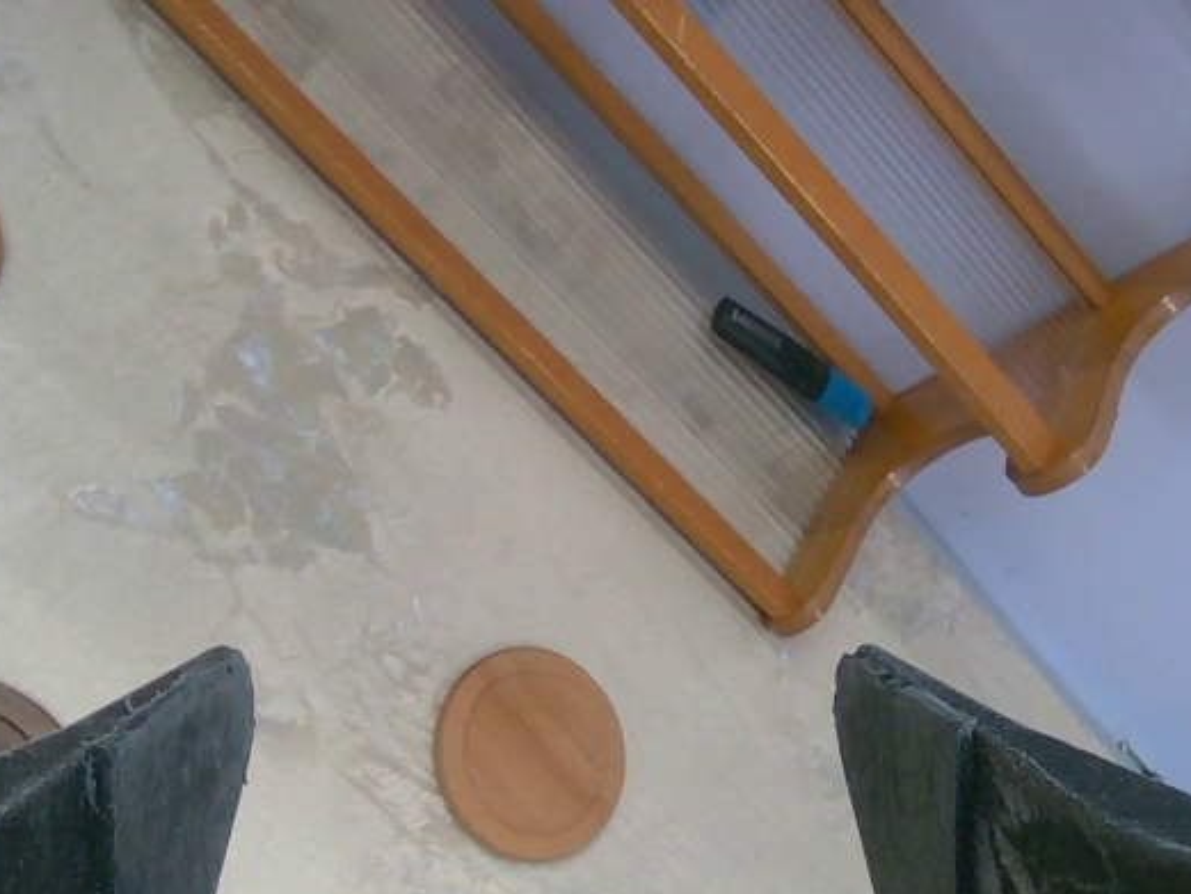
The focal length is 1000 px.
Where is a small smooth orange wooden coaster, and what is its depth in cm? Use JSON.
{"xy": [531, 751], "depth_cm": 42.0}
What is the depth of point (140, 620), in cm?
35.9
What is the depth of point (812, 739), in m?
0.512
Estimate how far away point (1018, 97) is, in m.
0.450
